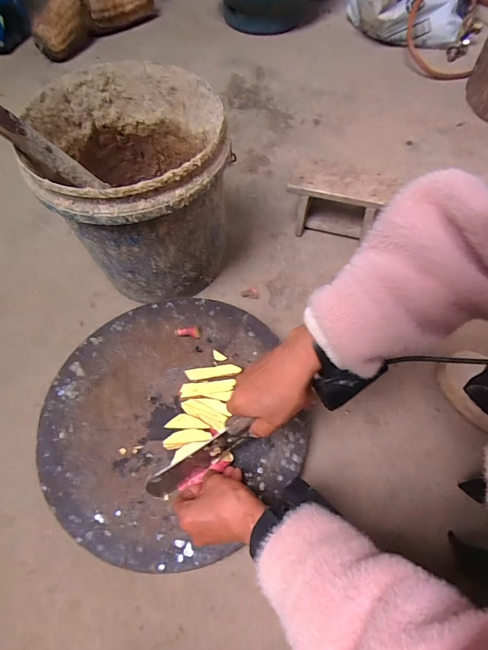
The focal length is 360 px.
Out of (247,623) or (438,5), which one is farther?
(438,5)

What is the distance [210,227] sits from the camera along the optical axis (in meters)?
0.53

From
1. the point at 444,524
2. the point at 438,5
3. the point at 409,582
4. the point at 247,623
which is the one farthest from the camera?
the point at 438,5

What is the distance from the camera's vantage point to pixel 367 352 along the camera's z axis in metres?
0.30

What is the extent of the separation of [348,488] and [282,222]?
494 millimetres

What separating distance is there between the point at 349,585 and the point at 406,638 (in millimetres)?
48

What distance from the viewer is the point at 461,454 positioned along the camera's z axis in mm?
511

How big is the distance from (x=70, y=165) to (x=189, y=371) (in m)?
0.32

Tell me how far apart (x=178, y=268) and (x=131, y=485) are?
306 millimetres

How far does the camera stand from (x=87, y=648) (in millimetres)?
412

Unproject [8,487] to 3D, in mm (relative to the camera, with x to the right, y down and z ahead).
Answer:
(-321, 222, 492)

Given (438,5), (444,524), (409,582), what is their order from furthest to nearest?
1. (438,5)
2. (444,524)
3. (409,582)

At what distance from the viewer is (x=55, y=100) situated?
1.598 feet

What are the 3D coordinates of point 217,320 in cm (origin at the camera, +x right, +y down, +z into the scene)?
(-4.2, -0.6, 56.7)

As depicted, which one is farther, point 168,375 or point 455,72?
point 455,72

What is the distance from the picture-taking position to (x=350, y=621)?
0.794ft

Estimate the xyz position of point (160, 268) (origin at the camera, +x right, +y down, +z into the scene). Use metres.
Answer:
(-0.123, -0.084, 0.531)

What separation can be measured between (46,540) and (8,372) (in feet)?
0.84

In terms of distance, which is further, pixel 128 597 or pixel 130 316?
pixel 130 316

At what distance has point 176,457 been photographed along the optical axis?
459mm

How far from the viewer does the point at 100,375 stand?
20.70 inches

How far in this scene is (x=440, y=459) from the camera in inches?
19.91

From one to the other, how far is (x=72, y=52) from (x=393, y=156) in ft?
2.85
